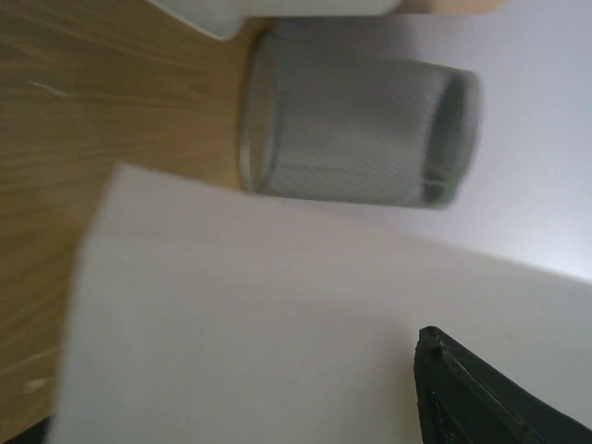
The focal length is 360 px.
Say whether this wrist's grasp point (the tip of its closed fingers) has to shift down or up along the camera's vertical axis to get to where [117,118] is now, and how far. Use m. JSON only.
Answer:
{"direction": "up", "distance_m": 0.090}

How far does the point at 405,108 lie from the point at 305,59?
14.1cm

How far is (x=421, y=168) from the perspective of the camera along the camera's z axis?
444 millimetres

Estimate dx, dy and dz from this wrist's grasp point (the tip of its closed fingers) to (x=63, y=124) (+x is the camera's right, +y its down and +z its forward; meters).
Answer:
(-0.100, -0.078, 0.059)

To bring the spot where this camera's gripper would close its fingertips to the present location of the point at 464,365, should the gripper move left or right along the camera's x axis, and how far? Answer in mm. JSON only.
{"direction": "right", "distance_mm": 33}

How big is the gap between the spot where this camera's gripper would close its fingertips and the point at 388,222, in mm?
583

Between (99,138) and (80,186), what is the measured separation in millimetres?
26

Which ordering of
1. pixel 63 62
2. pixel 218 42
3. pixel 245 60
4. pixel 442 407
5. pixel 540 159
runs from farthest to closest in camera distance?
pixel 540 159 > pixel 245 60 > pixel 218 42 > pixel 63 62 > pixel 442 407

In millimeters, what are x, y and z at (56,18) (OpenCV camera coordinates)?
(-94, -82, 142)

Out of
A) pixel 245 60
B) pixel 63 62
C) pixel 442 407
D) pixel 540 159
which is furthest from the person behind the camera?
pixel 540 159

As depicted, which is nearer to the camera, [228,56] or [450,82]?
[228,56]

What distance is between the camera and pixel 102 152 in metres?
0.18

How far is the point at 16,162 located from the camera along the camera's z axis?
13.5cm

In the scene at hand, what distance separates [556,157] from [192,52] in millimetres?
596

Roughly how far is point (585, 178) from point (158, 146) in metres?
0.67

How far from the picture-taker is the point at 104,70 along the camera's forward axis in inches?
6.83

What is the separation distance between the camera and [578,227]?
61.1 centimetres

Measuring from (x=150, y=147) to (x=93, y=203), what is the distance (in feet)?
0.19

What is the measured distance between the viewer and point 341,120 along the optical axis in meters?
0.46

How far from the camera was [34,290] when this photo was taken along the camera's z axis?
0.504ft

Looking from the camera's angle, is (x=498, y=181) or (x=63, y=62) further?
(x=498, y=181)

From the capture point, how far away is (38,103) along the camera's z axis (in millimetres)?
140

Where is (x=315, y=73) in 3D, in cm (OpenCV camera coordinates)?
(2.7, -19.4, 46.0)

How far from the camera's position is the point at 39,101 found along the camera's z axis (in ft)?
0.46

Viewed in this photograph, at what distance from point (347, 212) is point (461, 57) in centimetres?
30.5

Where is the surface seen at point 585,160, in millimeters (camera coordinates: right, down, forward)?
(470, -106, 578)

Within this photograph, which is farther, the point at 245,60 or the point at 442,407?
the point at 245,60
